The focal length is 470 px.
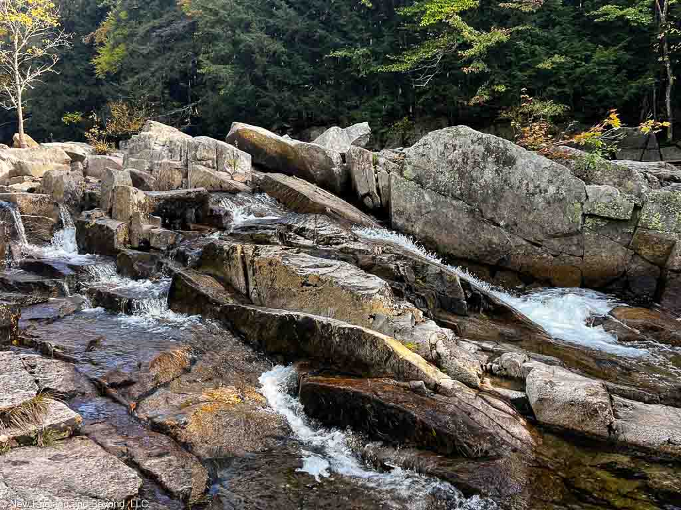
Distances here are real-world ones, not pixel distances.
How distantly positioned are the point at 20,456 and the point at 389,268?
6.37 meters

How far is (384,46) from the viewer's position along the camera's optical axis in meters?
24.4

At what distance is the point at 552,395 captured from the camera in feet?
18.7

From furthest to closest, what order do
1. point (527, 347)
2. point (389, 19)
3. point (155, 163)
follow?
point (389, 19)
point (155, 163)
point (527, 347)

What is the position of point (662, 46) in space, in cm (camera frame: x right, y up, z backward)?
(1277, 826, -1866)

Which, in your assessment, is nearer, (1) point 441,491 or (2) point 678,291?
(1) point 441,491

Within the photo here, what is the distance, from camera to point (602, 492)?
15.0 feet

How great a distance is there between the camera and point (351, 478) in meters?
4.74

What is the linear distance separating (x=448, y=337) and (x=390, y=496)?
2.88 meters

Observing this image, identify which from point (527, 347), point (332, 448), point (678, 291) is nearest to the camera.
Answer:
point (332, 448)

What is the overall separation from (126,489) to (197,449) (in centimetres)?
99

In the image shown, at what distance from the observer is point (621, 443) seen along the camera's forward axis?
5305 mm

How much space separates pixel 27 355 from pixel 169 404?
2.14 meters

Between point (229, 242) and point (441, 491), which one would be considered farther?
point (229, 242)

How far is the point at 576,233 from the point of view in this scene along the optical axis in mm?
10992

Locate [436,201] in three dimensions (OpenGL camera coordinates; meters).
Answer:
(2.41, 1.34, -11.83)

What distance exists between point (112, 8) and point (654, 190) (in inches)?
1644

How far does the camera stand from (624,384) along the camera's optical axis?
22.4 feet

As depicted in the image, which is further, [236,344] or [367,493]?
[236,344]

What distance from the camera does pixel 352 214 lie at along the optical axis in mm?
11820

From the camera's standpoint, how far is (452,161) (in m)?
11.7

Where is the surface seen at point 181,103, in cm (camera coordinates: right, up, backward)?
(-1054, 1009, -3128)

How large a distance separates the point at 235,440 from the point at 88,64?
40689mm
